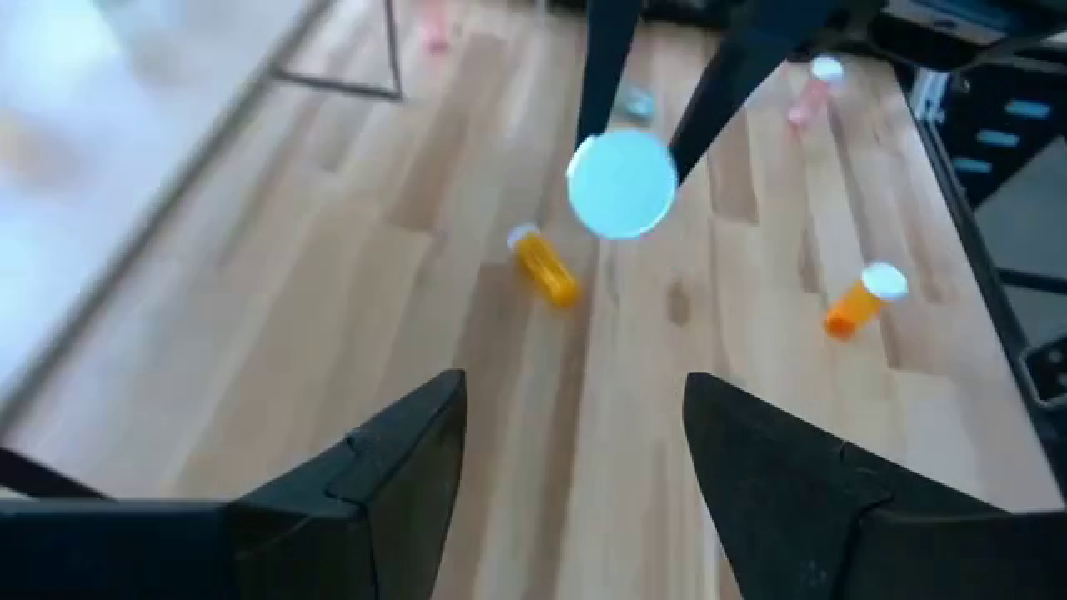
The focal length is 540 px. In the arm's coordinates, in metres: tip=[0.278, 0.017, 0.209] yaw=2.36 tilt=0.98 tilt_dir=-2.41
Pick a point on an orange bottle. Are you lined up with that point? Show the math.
Orange bottle: pixel (536, 252)
Where the gripper would land if it went straight down: (522, 586)
Offset right in the picture ≈ 0.004 m
Offset up in the picture ≈ 0.218 m
Picture right, in the arm's axes = (cos(yaw), sin(yaw)) = (cos(2.36), sin(2.36)) = (-0.710, 0.704)
Picture up, in the arm's axes = (-sin(yaw), cos(yaw)) = (-0.704, -0.710)
Move = offset right × picture right + offset up × picture up = 0.004 × (-0.710, 0.704) + 0.218 × (-0.704, -0.710) = (-0.156, -0.152) m
Goal = tip + move = (0.278, 0.017) + (-0.156, -0.152) = (0.122, -0.135) m
Distance to move = √((-0.156)² + (-0.152)²) = 0.218 m
Lined up (within 0.02 m)? 0.218 ≥ 0.02, so no
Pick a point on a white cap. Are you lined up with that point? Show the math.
White cap: pixel (884, 280)
Where the gripper would land if it went straight down: (522, 586)
Offset right in the picture ≈ 0.236 m
Offset up in the picture ≈ 0.175 m
Picture right, in the arm's axes = (cos(yaw), sin(yaw)) = (cos(2.36), sin(2.36)) = (-0.710, 0.704)
Picture up, in the arm's axes = (-sin(yaw), cos(yaw)) = (-0.704, -0.710)
Move = offset right × picture right + offset up × picture up = 0.236 × (-0.710, 0.704) + 0.175 × (-0.704, -0.710) = (-0.291, 0.042) m
Goal = tip + move = (0.278, 0.017) + (-0.291, 0.042) = (-0.013, 0.059) m
Distance to move = √((-0.291)² + 0.042²) = 0.294 m
Lined up (within 0.02 m)? 0.294 ≥ 0.02, so no
